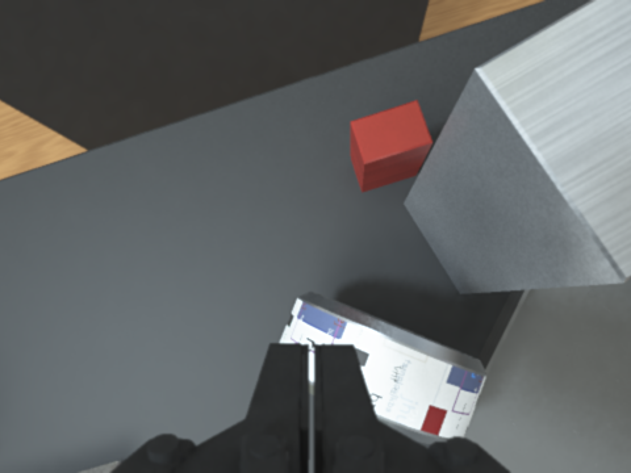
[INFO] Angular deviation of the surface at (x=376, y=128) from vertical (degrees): 90°
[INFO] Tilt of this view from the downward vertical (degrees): 9°
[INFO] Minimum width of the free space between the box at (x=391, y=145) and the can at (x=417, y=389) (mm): 59 millimeters
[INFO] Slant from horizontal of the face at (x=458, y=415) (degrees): 49°
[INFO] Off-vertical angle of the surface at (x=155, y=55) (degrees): 0°
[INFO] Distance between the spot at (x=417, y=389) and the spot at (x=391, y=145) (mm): 101 millimeters
